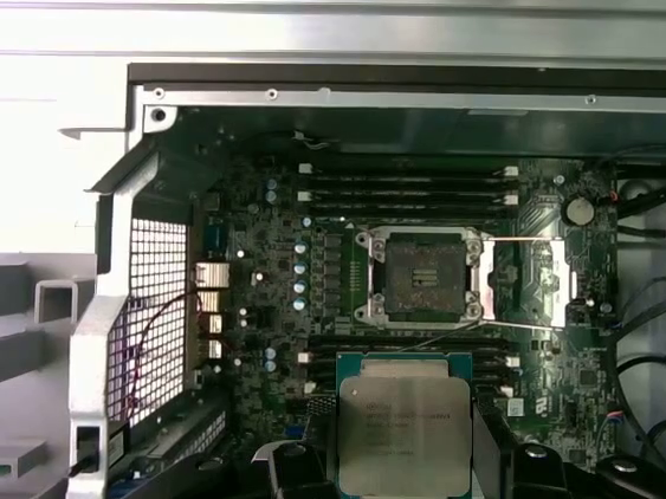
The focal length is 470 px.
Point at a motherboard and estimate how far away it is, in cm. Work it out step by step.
Location: (356, 253)
Opposite edges: (204, 300), (615, 315)
Size in the image = sqrt((615 - 204)^2 + (315 - 300)^2) = 411 px
Actual size ≈ 29.5 cm
Distance = focal length * actual size / size in the image = 470 * 29.5 / 411 = 33.7 cm
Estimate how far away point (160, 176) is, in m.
0.234
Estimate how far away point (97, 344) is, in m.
0.199
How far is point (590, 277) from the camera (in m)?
0.347
